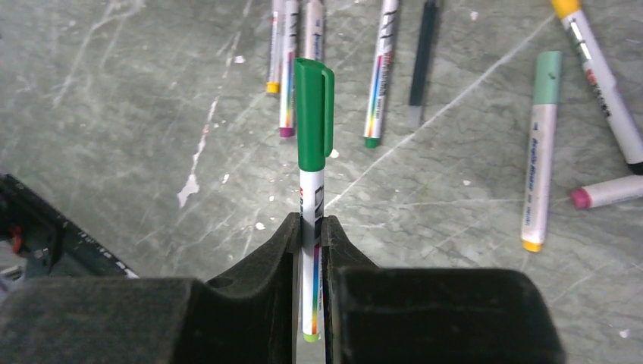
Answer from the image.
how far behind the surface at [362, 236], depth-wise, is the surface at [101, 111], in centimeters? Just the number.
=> 7.9
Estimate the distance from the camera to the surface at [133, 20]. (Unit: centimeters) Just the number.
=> 30.4
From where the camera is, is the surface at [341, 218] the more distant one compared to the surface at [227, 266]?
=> Nope
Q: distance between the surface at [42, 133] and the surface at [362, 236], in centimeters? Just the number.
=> 38.8
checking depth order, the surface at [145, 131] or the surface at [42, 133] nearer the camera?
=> surface at [145, 131]
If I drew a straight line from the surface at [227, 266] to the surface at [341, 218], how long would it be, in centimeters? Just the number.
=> 12.6
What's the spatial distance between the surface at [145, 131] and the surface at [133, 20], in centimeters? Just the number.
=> 10.3
